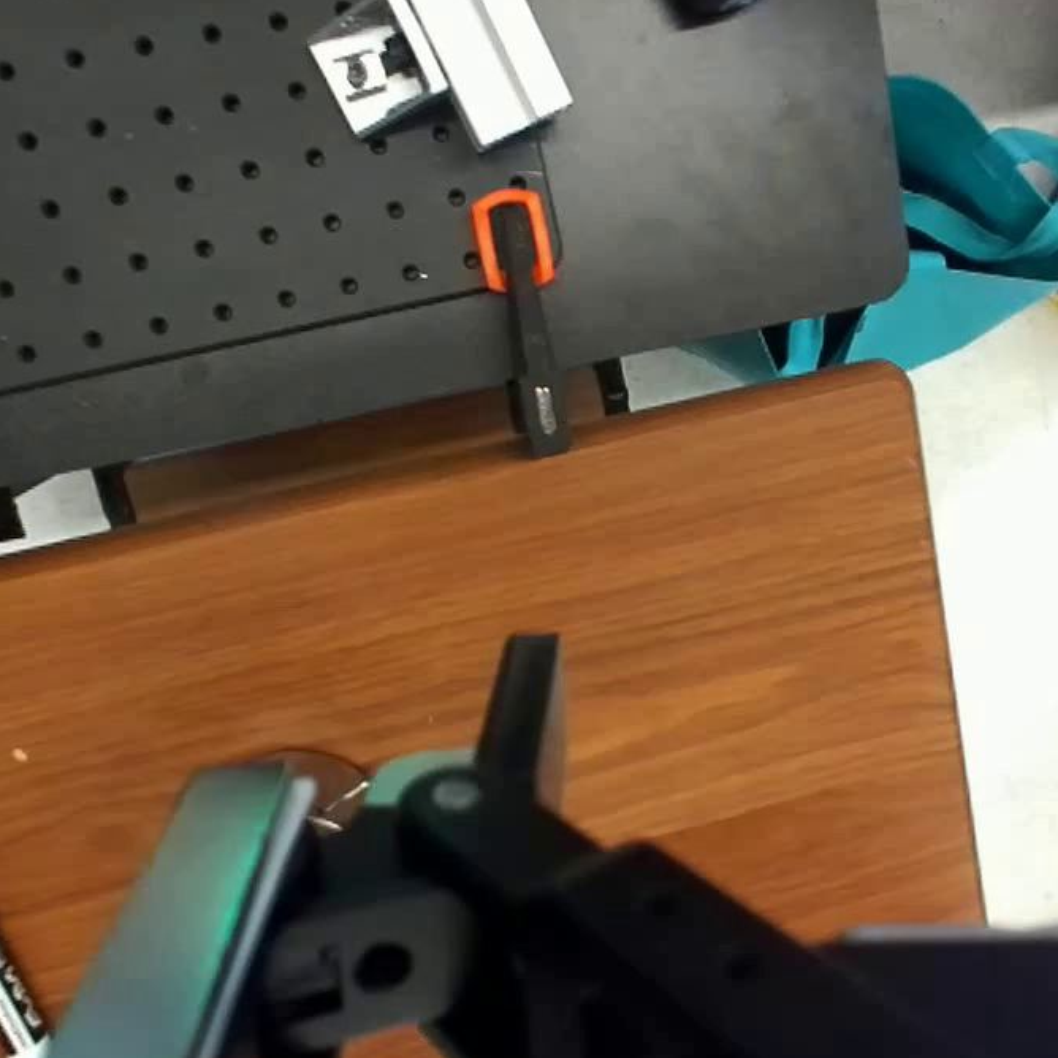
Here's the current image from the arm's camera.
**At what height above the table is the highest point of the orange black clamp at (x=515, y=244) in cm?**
1.7 centimetres.

